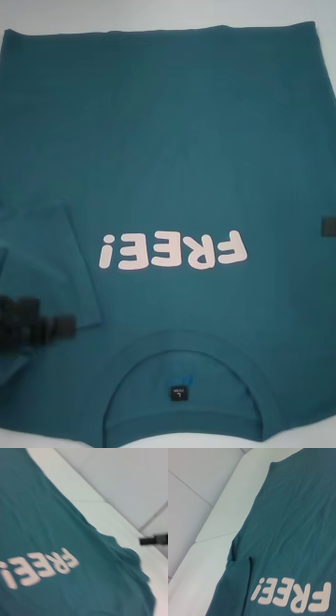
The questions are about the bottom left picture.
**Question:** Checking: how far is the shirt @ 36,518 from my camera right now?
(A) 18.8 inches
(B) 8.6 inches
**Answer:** A

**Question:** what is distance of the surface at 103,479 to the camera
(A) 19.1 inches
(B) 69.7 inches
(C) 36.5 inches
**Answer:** C

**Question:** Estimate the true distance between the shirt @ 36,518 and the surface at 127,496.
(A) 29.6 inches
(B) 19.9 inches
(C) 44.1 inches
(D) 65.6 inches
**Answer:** B

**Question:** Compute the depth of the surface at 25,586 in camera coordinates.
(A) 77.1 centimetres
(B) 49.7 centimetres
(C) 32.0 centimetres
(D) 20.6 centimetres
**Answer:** C

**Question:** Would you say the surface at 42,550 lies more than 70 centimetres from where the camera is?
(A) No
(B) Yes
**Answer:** A

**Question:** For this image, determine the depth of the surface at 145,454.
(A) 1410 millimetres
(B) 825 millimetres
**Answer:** B

